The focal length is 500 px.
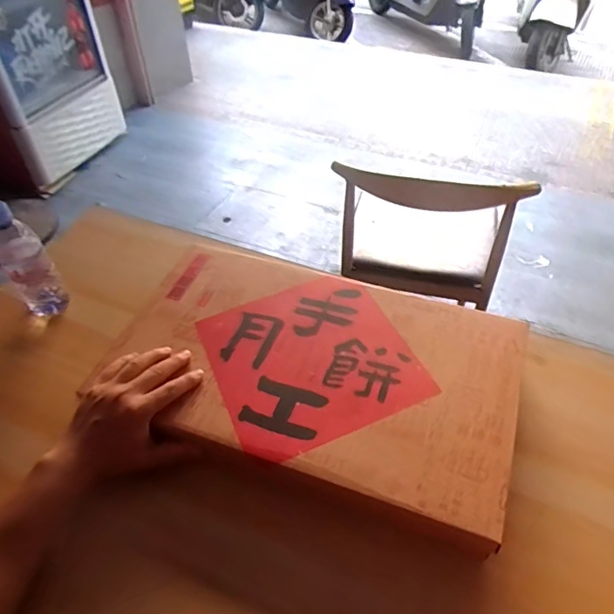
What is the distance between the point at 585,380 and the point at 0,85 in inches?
104.47

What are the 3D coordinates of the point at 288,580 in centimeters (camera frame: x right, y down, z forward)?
(-1.9, 27.2, 49.7)

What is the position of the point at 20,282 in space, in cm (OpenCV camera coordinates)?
(-41.4, -3.6, 72.2)

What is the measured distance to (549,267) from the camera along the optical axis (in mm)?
1917

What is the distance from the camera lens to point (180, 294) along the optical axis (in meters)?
0.690

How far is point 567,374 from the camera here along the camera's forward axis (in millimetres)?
648

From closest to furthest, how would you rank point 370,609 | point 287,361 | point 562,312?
point 370,609, point 287,361, point 562,312

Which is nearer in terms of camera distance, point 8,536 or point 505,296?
point 8,536

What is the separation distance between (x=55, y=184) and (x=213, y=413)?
222.9 cm

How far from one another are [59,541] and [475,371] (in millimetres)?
476

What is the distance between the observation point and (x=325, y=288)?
68.2 centimetres

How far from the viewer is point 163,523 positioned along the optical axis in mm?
519

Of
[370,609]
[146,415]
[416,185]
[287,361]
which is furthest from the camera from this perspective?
[416,185]

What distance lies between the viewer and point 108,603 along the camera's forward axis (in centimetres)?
48.4

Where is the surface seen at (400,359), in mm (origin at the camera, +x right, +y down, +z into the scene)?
(112, 63, 595)

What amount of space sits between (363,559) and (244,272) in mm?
395

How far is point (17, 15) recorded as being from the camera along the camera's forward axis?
2137mm

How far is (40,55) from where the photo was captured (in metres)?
2.323

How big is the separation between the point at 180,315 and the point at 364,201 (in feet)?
3.225

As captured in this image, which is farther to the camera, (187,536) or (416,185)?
(416,185)

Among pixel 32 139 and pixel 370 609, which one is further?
pixel 32 139

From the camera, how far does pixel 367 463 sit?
0.509m

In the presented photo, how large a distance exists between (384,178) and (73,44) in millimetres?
2063
